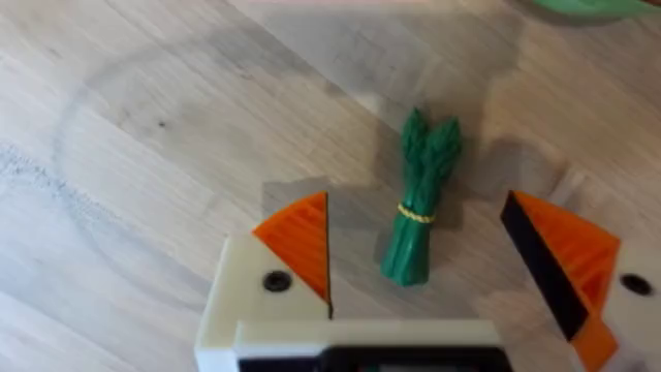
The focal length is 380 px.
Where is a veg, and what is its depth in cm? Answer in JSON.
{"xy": [418, 202], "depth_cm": 20.2}
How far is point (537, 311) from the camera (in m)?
0.243
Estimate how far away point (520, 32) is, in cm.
20.1
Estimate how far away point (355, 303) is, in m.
0.243
